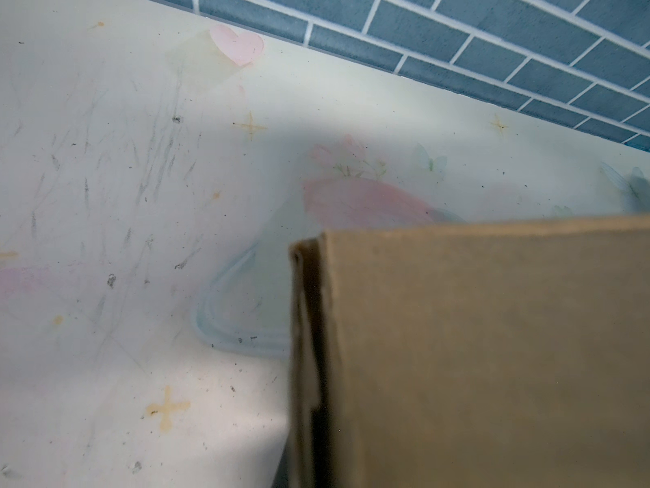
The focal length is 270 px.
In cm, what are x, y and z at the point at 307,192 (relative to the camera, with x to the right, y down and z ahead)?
(-1.7, -4.2, 25.2)

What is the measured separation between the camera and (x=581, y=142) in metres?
0.45

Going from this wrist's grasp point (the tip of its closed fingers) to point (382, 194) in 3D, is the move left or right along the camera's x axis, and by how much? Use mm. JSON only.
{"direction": "right", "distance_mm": 63}

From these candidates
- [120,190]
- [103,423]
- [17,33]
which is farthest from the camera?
[17,33]

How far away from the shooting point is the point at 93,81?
0.22m

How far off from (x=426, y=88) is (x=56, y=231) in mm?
403

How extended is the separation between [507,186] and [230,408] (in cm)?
37.5

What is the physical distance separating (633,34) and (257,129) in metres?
0.47

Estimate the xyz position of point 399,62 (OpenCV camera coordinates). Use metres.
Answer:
(0.096, -0.221, 0.384)

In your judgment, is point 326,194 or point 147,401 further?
point 326,194

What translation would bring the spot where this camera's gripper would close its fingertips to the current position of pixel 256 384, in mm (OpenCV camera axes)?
(-41, 32, 89)

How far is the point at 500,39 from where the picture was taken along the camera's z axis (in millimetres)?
369

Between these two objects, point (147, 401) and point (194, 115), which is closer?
point (147, 401)

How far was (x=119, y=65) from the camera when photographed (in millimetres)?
237

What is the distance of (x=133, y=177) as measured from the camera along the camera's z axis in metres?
0.20

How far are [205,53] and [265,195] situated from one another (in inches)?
6.00

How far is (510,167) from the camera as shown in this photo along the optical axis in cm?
36.9

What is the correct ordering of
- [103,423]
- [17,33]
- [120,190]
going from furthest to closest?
1. [17,33]
2. [120,190]
3. [103,423]

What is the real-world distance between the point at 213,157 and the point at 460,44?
339mm

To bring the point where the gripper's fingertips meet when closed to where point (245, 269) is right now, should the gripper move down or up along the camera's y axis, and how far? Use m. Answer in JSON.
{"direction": "up", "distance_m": 0.039}

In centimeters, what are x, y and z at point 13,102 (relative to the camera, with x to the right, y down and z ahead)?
(-23.0, -9.7, 19.7)

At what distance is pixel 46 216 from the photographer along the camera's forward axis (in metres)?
0.18

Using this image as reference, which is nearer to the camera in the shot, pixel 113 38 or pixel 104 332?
pixel 104 332

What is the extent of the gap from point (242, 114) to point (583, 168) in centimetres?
47.7

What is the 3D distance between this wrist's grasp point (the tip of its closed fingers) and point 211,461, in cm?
11.2

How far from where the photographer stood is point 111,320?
0.543ft

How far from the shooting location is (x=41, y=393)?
0.14m
